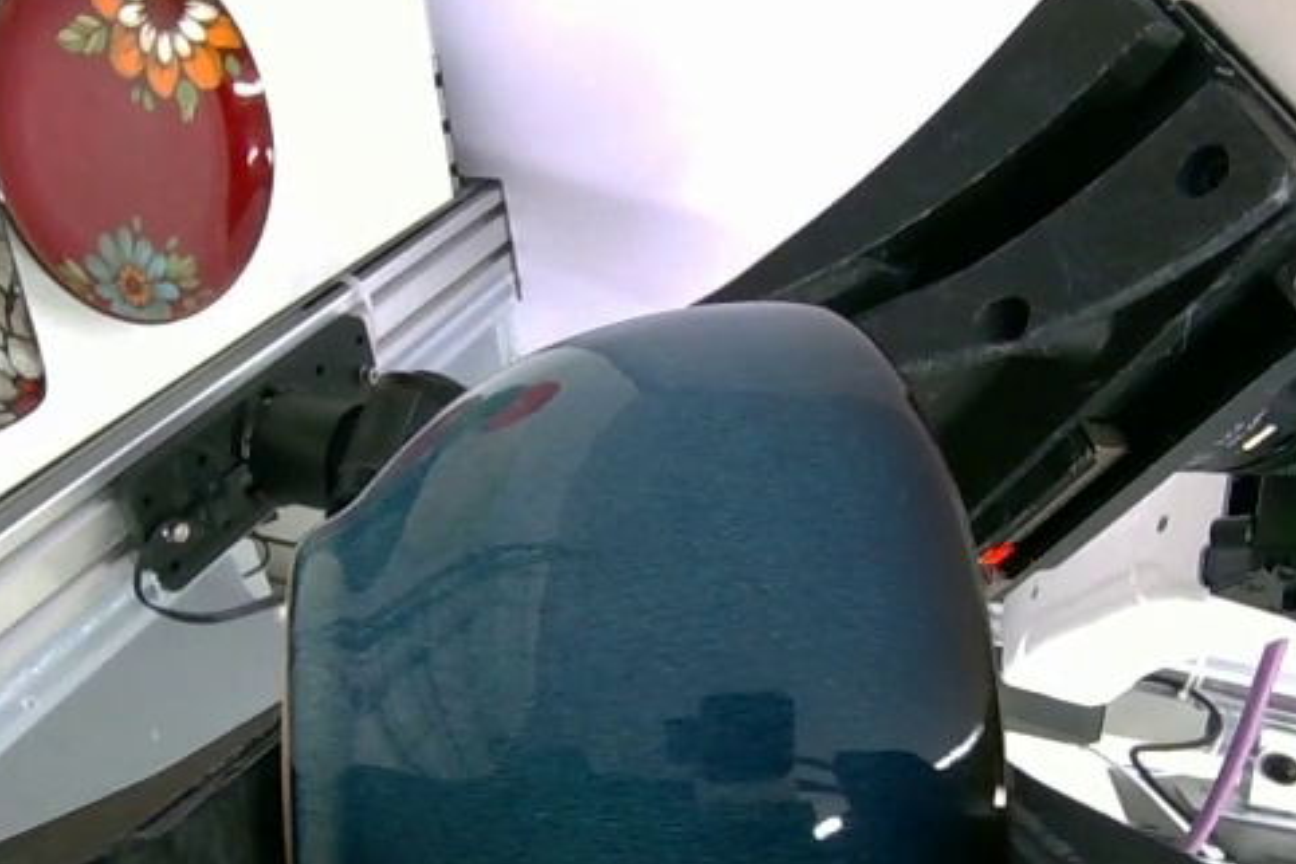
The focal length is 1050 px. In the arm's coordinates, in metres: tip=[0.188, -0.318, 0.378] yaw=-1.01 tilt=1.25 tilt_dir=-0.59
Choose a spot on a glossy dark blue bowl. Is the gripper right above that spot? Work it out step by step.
Glossy dark blue bowl: pixel (650, 833)
Spot straight below the gripper: left of the image
Gap right in the image ≈ -0.048 m (as if seen from straight overhead; perspective puts the point's pixel right of the landing spot)
Gap up in the image ≈ 0.024 m
Image right, in the arm's axes = (cos(yaw), sin(yaw)) = (cos(-1.01), sin(-1.01)) = (0.532, -0.847)
Image up, in the arm's axes = (-sin(yaw), cos(yaw)) = (0.847, 0.532)
Move = gap right × image right + gap up × image up = -0.048 × (0.532, -0.847) + 0.024 × (0.847, 0.532) = (-0.005, 0.053) m
Goal = tip + move = (0.188, -0.318) + (-0.005, 0.053) = (0.183, -0.265) m
Length of the move = √((-0.005)² + 0.053²) = 0.053 m
Lined up (within 0.02 m)? 0.053 ≥ 0.02, so no
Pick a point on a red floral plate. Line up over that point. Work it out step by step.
Red floral plate: pixel (127, 116)
Spot straight below the gripper: left of the image
Gap right in the image ≈ 0.276 m
Gap up in the image ≈ 0.057 m
Image right, in the arm's axes = (cos(yaw), sin(yaw)) = (cos(-1.01), sin(-1.01)) = (0.532, -0.847)
Image up, in the arm's axes = (-sin(yaw), cos(yaw)) = (0.847, 0.532)
Move = gap right × image right + gap up × image up = 0.276 × (0.532, -0.847) + 0.057 × (0.847, 0.532) = (0.195, -0.203) m
Goal = tip + move = (0.188, -0.318) + (0.195, -0.203) = (0.383, -0.521) m
Length of the move = √(0.195² + (-0.203)²) = 0.281 m
Already lined up (within 0.02 m)? 0.281 ≥ 0.02, so no
